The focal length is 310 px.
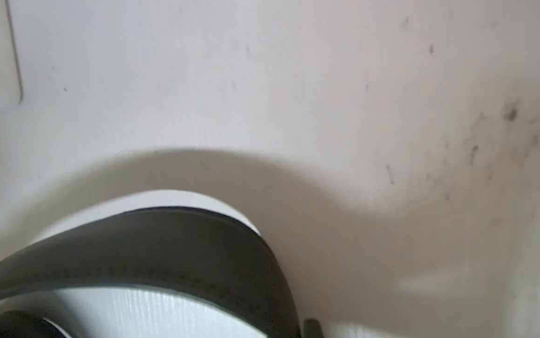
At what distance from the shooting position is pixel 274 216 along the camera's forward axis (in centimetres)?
10.9

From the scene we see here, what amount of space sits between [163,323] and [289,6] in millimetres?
131

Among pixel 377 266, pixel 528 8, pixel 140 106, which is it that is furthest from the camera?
pixel 140 106

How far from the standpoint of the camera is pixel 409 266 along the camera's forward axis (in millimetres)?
97

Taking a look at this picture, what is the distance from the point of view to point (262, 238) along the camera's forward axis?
0.371 ft

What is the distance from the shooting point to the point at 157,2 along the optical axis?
11.0cm

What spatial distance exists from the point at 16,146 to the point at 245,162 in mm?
121

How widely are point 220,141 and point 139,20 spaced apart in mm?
50

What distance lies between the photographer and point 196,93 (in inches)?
4.35

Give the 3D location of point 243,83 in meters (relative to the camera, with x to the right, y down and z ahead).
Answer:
(-0.008, -0.026, 0.103)

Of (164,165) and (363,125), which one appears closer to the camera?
(363,125)

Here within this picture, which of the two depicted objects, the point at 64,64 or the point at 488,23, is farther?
the point at 64,64

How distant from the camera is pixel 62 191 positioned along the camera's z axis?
14.9 centimetres

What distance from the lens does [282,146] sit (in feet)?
0.336

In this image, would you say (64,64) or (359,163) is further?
(64,64)

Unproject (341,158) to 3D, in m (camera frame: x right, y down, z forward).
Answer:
(0.023, -0.003, 0.096)

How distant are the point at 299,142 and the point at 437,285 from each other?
6.0cm

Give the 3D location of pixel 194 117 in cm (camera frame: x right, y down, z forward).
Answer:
(-2.7, -1.7, 11.3)

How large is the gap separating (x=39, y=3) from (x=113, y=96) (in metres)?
0.050

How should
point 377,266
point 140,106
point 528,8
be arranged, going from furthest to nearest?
point 140,106 → point 377,266 → point 528,8

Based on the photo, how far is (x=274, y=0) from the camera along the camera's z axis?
0.094 metres

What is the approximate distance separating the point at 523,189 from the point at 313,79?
0.064m

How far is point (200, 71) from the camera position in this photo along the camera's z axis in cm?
10.8
